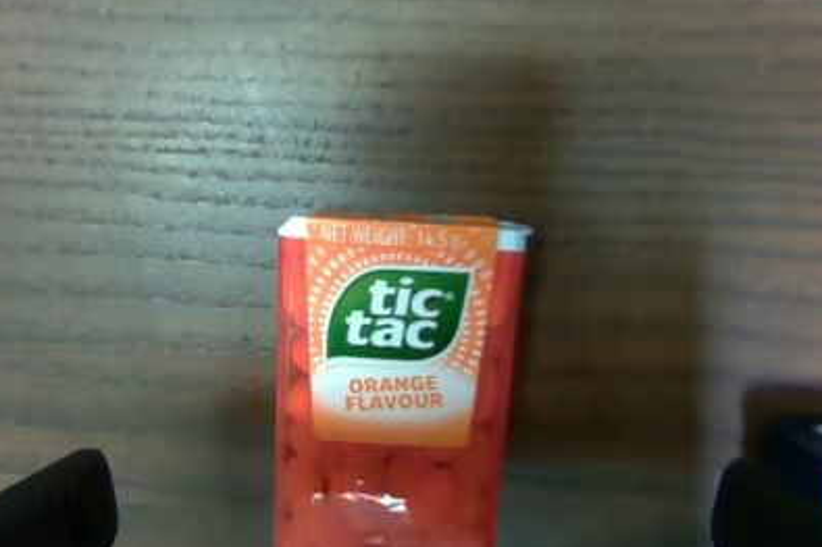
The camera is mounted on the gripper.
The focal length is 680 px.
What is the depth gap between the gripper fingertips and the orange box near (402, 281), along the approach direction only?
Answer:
0.015 metres.
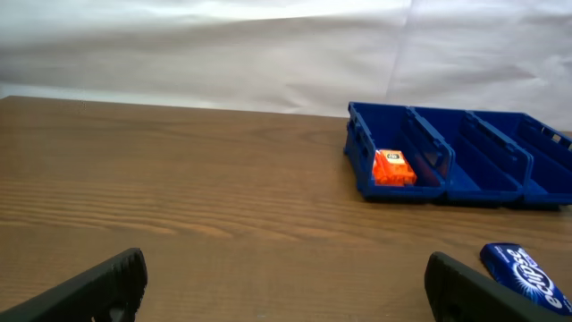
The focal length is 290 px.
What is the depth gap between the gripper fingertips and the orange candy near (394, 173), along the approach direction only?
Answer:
0.267 metres.
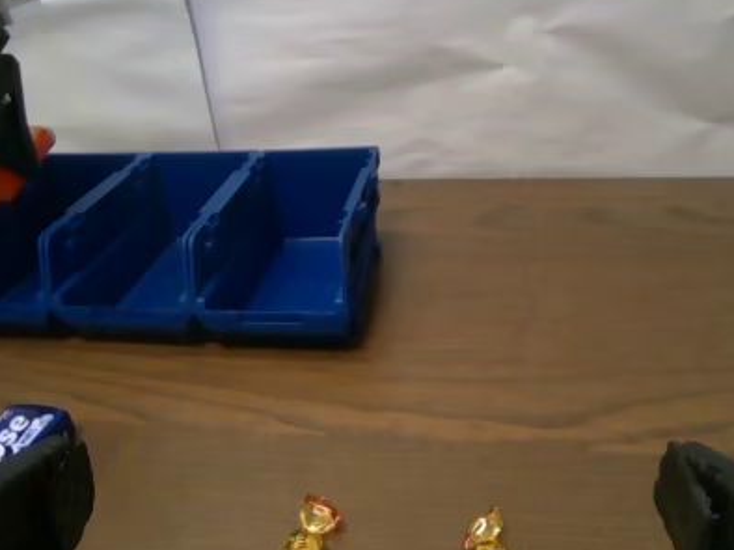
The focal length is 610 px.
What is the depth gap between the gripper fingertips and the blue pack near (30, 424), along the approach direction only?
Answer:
0.160 metres.
